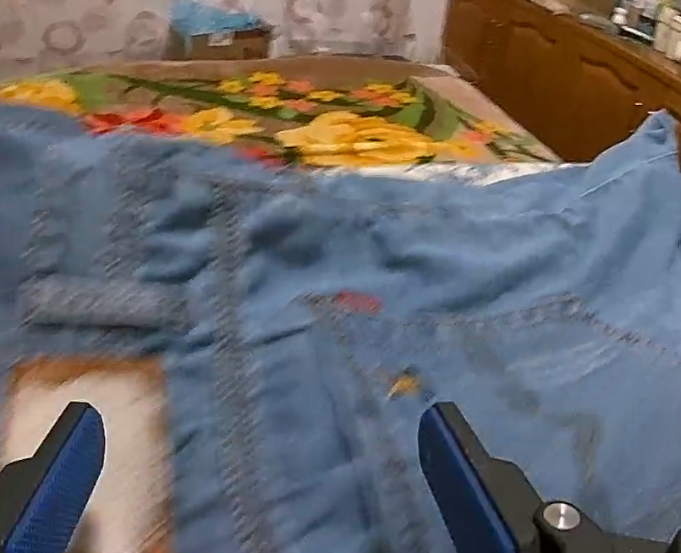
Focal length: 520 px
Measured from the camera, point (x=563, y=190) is 33.8 cm away.
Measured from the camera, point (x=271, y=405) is 15.8 cm away.
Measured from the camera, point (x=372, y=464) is 14.7 cm away.
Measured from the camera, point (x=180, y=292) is 17.5 cm away.
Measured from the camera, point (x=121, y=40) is 162.4 cm away.
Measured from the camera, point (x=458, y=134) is 108.4 cm away.
